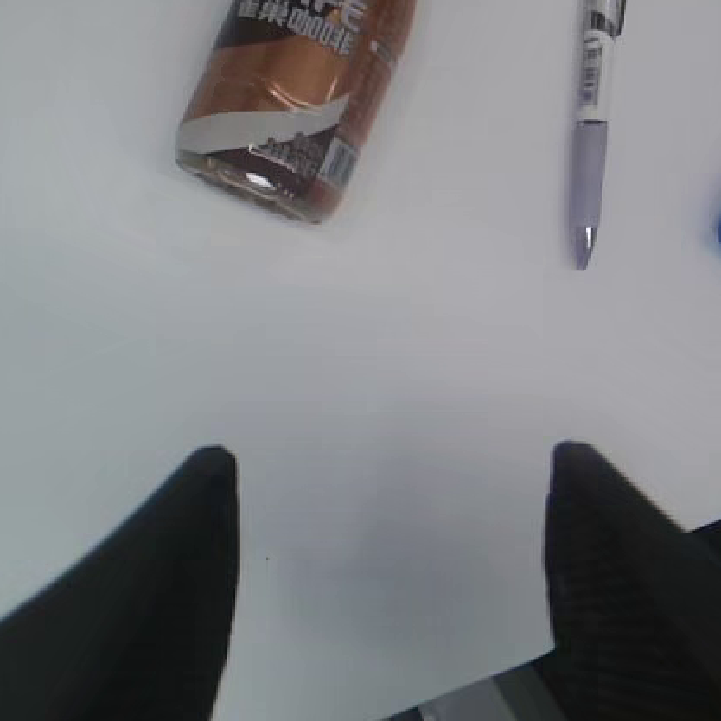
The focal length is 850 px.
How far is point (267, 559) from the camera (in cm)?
31.5
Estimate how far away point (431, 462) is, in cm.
32.1
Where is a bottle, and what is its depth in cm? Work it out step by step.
Position in the image: (282, 111)
Endpoints: (232, 6), (391, 70)
Size in pixels = √((391 - 232)² + (70 - 6)²) = 171 px
Real size ≈ 5.3 cm
Distance = focal length × real size / size in pixels = 850 × 5.3 / 171 = 26.3 cm
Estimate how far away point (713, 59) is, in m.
0.332
